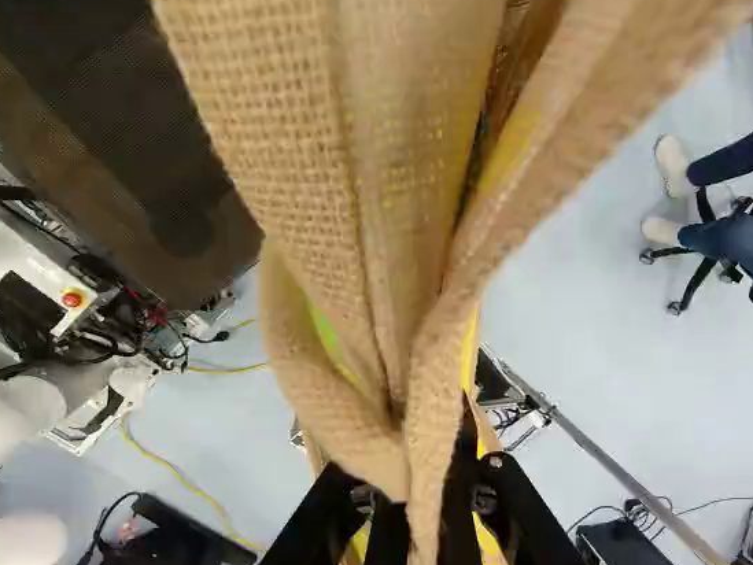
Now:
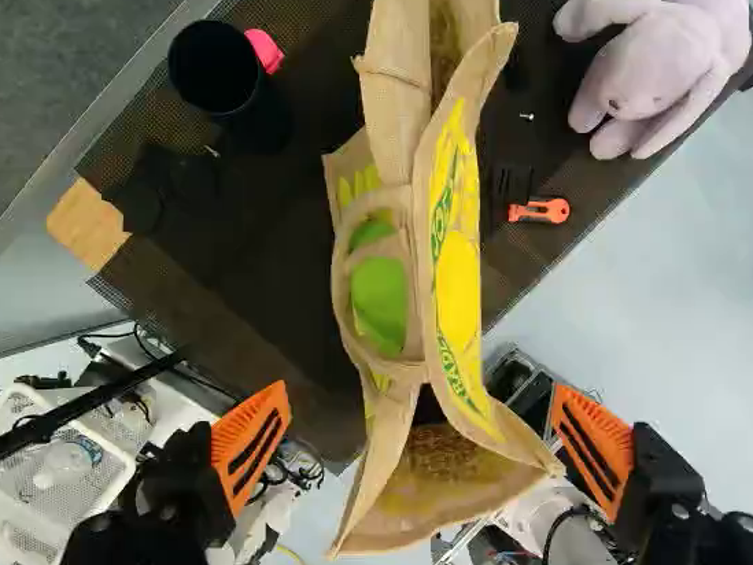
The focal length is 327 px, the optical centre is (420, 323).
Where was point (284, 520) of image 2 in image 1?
[136, 391]
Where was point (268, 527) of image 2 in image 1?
[111, 389]
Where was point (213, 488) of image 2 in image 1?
on the gripper
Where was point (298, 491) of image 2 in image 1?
[156, 369]
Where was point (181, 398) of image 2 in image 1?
[15, 237]
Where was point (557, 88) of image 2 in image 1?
out of view
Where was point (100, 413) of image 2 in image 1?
out of view
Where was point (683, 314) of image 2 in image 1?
[565, 268]
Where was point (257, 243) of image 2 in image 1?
[97, 55]
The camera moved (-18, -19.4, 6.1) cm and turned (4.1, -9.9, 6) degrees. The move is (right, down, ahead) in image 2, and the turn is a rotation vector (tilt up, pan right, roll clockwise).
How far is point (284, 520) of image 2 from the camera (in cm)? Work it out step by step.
Same point in image 1: (136, 391)
Lens distortion: small
Without the rotation = (136, 391) rotated by (-4.1, 9.9, -6) degrees = (227, 430)
Shift in y = 430 − 520 = -90 px
Pixels from centre = 430 − 323 = 107 px
Depth = (focal length × move down − pixels from centre × move ahead) ÷ shift = (327 × (-19.4) − 107 × 6.1) ÷ (-90) = (-6343.8 − 652.7) ÷ (-90) = -6996.5 ÷ (-90) = 77.7 cm
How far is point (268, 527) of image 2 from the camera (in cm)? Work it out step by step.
Same point in image 1: (111, 389)
Lens distortion: small
Without the rotation = (111, 389) rotated by (-4.1, 9.9, -6) degrees = (208, 429)
Shift in y = 429 − 527 = -98 px
Pixels from centre = 429 − 323 = 106 px
Depth = (focal length × move down − pixels from centre × move ahead) ÷ shift = (327 × (-19.4) − 106 × 6.1) ÷ (-98) = (-6343.8 − 646.6) ÷ (-98) = -6990.4 ÷ (-98) = 71.3 cm
